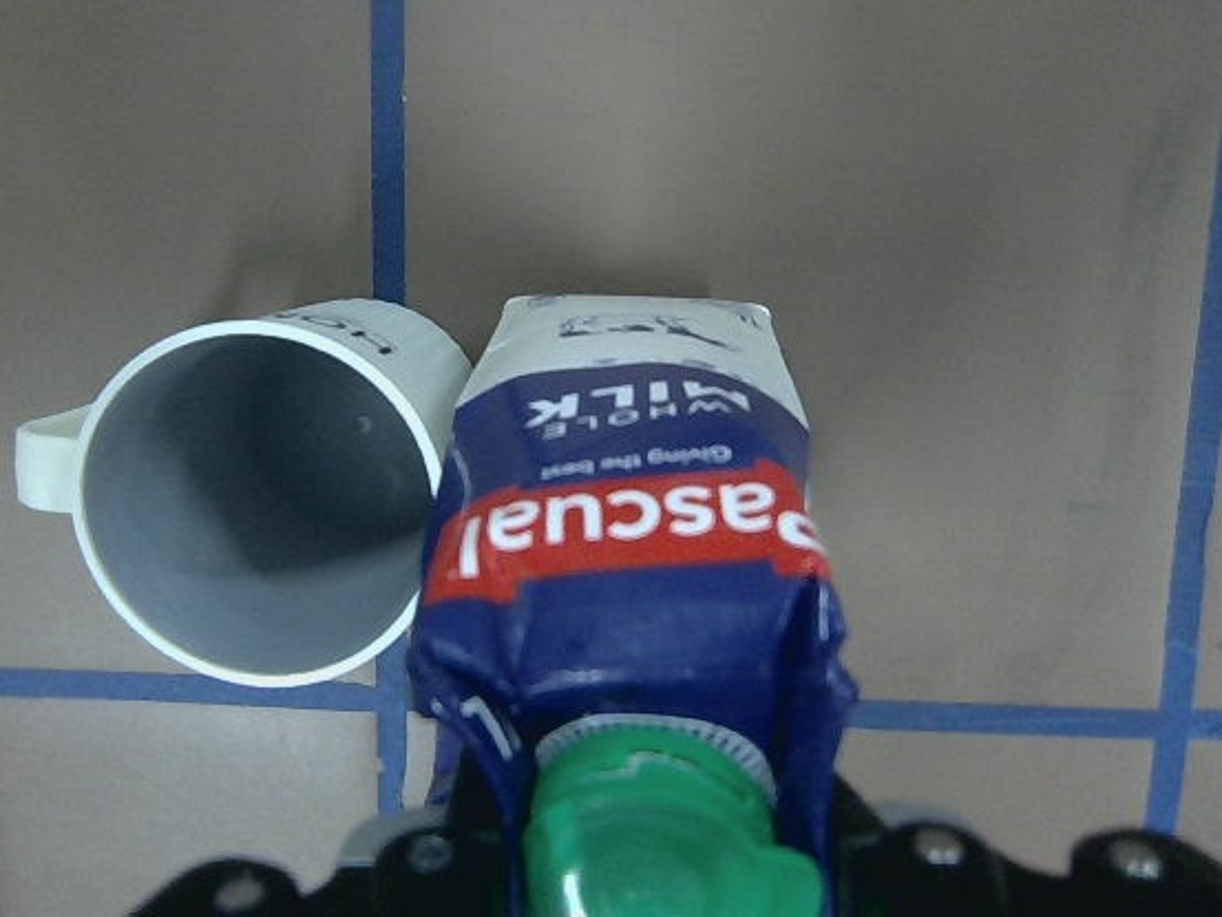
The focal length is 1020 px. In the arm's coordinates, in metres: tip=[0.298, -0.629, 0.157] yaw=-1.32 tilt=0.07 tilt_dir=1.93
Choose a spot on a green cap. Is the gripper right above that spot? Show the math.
Green cap: at (648, 827)
Where the gripper would land: (631, 525)
Error right in the image: about 0.002 m
Error up in the image: about 0.013 m (measured parallel to the ground, though from here the point appears below the landing spot)
Image right, in the arm's axes = (cos(yaw), sin(yaw)) = (cos(-1.32), sin(-1.32)) = (0.248, -0.969)
Image up, in the arm's axes = (-sin(yaw), cos(yaw)) = (0.969, 0.248)
Move = error right * image right + error up * image up = 0.002 * (0.248, -0.969) + 0.013 * (0.969, 0.248) = (0.013, 0.001) m
New position = tip + move = (0.298, -0.629) + (0.013, 0.001) = (0.311, -0.628) m
Distance to move = sqrt(0.013^2 + 0.001^2) = 0.013 m
Lined up (within 0.02 m)? 0.013 < 0.02, so yes
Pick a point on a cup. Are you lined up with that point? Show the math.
Cup: at (246, 480)
Where the gripper would land: (631, 525)
Error right in the image: about -0.111 m
Error up in the image: about 0.018 m
Image right, in the arm's axes = (cos(yaw), sin(yaw)) = (cos(-1.32), sin(-1.32)) = (0.248, -0.969)
Image up, in the arm's axes = (-sin(yaw), cos(yaw)) = (0.969, 0.248)
Move = error right * image right + error up * image up = -0.111 * (0.248, -0.969) + 0.018 * (0.969, 0.248) = (-0.010, 0.112) m
New position = tip + move = (0.298, -0.629) + (-0.010, 0.112) = (0.288, -0.517) m
Distance to move = sqrt((-0.010)^2 + 0.112^2) = 0.112 m
Lined up (within 0.02 m)? 0.112 >= 0.02, so no
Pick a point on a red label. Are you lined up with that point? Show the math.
Red label: at (741, 513)
Where the gripper would land: (631, 525)
Error right in the image: about 0.017 m
Error up in the image: about 0.041 m
Image right, in the arm's axes = (cos(yaw), sin(yaw)) = (cos(-1.32), sin(-1.32)) = (0.248, -0.969)
Image up, in the arm's axes = (-sin(yaw), cos(yaw)) = (0.969, 0.248)
Move = error right * image right + error up * image up = 0.017 * (0.248, -0.969) + 0.041 * (0.969, 0.248) = (0.044, -0.006) m
New position = tip + move = (0.298, -0.629) + (0.044, -0.006) = (0.342, -0.635) m
Distance to move = sqrt(0.044^2 + (-0.006)^2) = 0.044 m
Lined up (within 0.02 m)? 0.044 >= 0.02, so no
